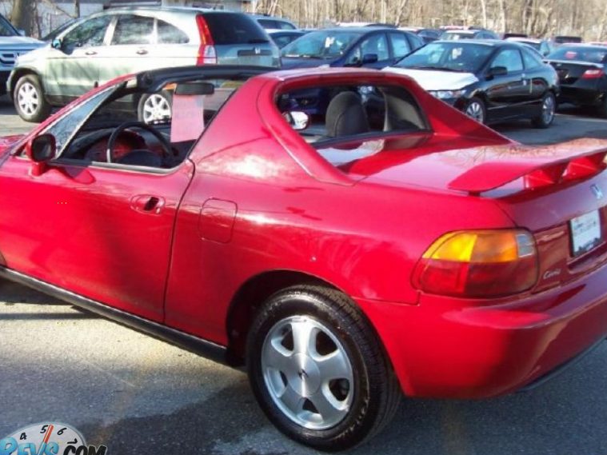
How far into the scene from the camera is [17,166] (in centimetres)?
416

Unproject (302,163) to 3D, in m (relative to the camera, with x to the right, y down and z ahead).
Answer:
(0.00, -0.26, 3.08)

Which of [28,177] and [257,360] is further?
[28,177]

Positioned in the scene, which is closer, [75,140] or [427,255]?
[427,255]

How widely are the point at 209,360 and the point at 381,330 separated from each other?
4.01ft

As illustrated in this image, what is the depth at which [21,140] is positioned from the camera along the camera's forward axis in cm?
438

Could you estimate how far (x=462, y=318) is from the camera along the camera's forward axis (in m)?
2.69

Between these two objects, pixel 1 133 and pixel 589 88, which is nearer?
pixel 1 133

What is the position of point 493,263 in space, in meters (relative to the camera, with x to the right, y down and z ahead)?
(0.68, 0.13, 2.70)

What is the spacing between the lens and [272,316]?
3.12 m

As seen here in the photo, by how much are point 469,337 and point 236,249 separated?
40.6 inches

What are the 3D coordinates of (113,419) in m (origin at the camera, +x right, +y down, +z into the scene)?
(-0.85, 0.86, 3.34)

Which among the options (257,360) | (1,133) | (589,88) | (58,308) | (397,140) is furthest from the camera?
(589,88)

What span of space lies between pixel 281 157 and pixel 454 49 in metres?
10.5

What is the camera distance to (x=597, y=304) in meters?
3.04

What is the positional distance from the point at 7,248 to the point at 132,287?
1.08m

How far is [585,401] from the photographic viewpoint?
363 cm

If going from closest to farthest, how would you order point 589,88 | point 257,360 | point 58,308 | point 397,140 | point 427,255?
point 427,255, point 257,360, point 397,140, point 58,308, point 589,88

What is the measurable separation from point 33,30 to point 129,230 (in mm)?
21034

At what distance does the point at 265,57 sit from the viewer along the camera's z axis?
38.2 ft

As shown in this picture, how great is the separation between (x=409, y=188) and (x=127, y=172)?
149 cm

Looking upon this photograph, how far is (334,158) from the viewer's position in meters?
3.37

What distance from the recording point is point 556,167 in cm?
301
